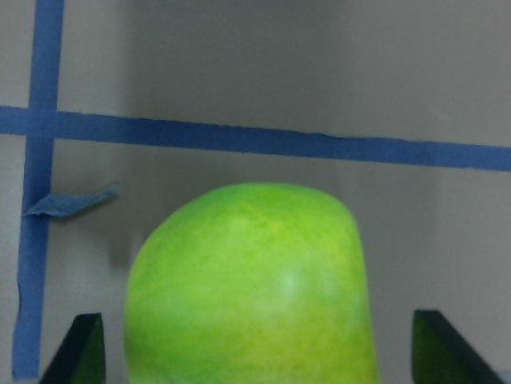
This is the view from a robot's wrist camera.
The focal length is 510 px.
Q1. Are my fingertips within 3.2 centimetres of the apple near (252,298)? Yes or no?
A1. No

